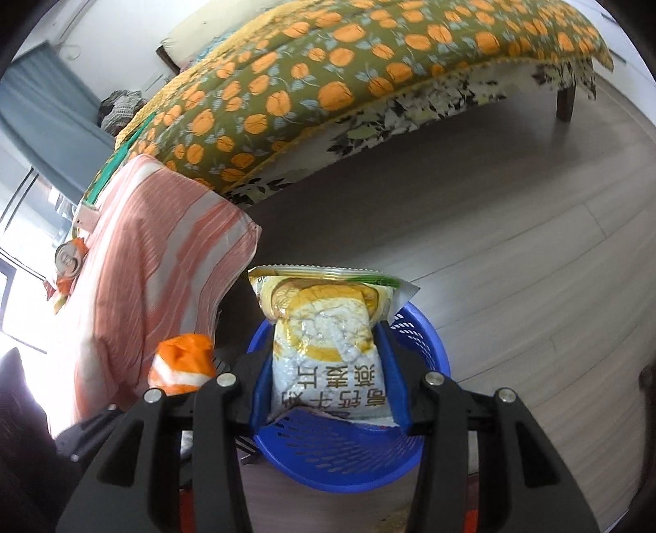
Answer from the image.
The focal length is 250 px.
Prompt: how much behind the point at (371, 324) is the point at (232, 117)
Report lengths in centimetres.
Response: Depth difference is 23.1 cm.

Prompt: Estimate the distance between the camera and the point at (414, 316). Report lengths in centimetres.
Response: Somewhere near 24.7 cm.

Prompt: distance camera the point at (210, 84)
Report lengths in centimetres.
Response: 34.0 cm from the camera.

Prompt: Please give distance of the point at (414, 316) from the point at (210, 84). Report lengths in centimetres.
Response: I get 51.5 cm.

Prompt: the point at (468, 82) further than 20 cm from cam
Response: Yes.

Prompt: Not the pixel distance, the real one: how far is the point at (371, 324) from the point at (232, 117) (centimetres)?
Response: Best guess: 40.6 cm.

